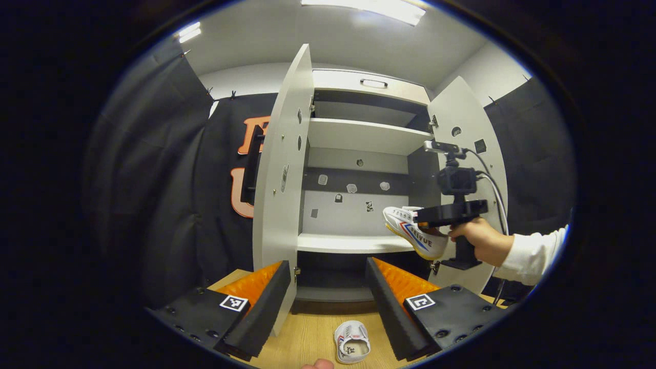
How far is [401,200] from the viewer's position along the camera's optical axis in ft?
2.607

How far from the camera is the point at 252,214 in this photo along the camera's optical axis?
79.9cm

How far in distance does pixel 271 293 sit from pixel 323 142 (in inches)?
29.54

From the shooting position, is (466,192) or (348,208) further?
(348,208)

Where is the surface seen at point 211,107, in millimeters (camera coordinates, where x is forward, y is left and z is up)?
(900, 896, 700)

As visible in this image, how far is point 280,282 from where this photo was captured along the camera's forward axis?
115mm

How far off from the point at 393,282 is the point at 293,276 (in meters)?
0.395

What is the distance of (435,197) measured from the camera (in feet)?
1.762

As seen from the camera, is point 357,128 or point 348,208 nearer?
point 357,128

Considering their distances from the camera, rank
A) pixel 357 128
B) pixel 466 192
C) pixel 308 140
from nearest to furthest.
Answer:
1. pixel 466 192
2. pixel 357 128
3. pixel 308 140

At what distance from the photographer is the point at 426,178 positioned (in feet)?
2.045

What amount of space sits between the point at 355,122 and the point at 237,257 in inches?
40.31

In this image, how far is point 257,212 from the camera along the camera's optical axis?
7.86 inches

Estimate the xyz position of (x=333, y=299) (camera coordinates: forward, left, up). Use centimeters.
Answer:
(40.2, -2.2, -40.2)

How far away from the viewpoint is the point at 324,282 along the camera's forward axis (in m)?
0.524

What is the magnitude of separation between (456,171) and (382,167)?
1.946 feet

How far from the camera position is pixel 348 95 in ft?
1.948
